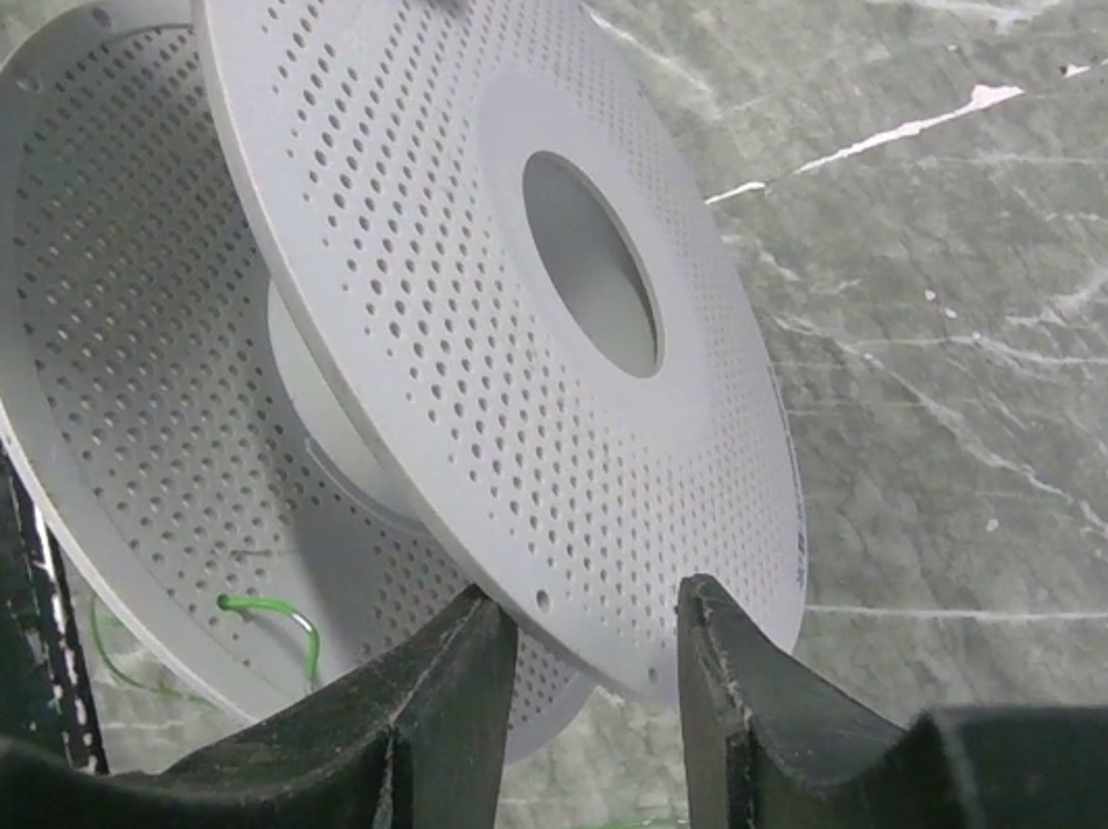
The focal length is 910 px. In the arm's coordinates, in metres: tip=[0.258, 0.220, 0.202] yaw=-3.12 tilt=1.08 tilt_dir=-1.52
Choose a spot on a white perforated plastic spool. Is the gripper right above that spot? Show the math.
White perforated plastic spool: at (111, 266)
Going straight down, the gripper lands at: (596, 595)
Gap right in the picture ≈ -0.100 m
Gap up in the picture ≈ 0.067 m
Picture right, in the arm's axes = (cos(yaw), sin(yaw)) = (cos(-3.12), sin(-3.12)) = (-1.000, -0.022)
Picture up, in the arm's axes = (-sin(yaw), cos(yaw)) = (0.022, -1.000)
Move = gap right · picture right + gap up · picture up = -0.100 · (-1.000, -0.022) + 0.067 · (0.022, -1.000) = (0.101, -0.065) m
Goal = tip + move = (0.258, 0.220) + (0.101, -0.065) = (0.359, 0.155) m
Length of the move = √(0.101² + (-0.065)²) = 0.120 m
Lined up (within 0.02 m)? 0.120 ≥ 0.02, so no
